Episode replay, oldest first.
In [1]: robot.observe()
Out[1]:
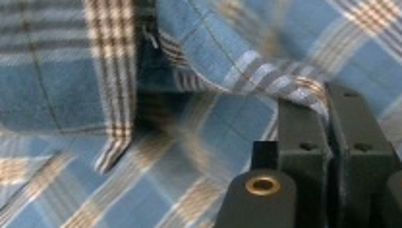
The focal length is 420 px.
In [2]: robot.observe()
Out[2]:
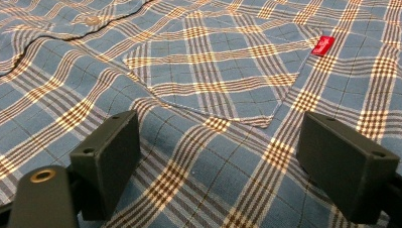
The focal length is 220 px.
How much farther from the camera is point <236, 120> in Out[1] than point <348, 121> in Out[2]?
1.2 inches

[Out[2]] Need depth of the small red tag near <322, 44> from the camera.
7.3 inches

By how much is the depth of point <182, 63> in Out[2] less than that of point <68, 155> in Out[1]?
1.1 inches

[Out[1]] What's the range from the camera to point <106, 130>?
6.8 inches

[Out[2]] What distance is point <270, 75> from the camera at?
6.6 inches

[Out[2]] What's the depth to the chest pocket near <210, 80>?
6.4 inches

